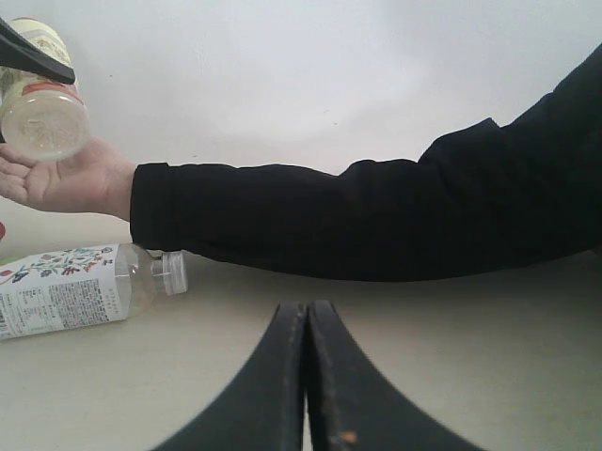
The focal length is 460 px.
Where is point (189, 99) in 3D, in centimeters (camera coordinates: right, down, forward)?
(-15.2, -15.1, 64.1)

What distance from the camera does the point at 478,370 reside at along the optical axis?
36.4cm

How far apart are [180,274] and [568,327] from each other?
0.347 m

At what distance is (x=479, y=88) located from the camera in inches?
26.07

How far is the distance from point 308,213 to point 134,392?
7.66 inches

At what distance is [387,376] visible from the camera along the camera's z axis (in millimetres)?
363

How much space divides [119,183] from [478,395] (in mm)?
335

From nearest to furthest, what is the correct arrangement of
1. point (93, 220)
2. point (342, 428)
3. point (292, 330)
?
1. point (342, 428)
2. point (292, 330)
3. point (93, 220)

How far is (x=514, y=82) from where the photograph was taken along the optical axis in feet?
2.169

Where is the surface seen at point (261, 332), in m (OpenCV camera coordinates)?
(-0.034, 0.110, 0.411)

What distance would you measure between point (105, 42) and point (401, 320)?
19.52 inches

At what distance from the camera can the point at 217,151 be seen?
2.232 ft

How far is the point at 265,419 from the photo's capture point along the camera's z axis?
6.8 cm

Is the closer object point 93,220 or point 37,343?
point 37,343

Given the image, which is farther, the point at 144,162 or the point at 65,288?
the point at 144,162

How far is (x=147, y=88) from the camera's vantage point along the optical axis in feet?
2.068

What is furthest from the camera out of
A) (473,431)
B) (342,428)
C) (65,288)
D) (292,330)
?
(65,288)

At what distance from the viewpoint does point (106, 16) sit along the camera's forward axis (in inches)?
22.98

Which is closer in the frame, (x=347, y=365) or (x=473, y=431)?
(x=347, y=365)

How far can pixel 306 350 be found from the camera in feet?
0.331

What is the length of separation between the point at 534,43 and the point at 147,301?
593 millimetres

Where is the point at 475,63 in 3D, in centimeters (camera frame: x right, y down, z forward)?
(24.2, -20.0, 64.5)
